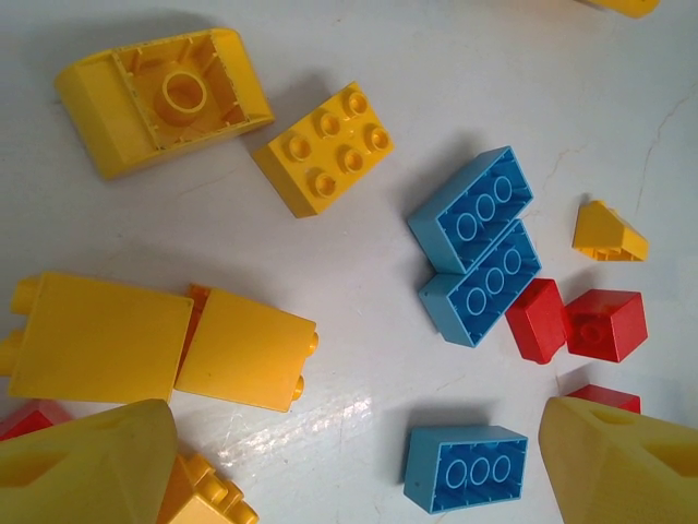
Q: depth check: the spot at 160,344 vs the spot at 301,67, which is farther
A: The spot at 301,67
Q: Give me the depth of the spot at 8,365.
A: 106 mm
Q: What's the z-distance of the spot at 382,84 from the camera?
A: 200 mm
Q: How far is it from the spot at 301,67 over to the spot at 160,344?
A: 124 mm
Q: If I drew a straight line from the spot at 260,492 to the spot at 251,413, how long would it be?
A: 33 mm
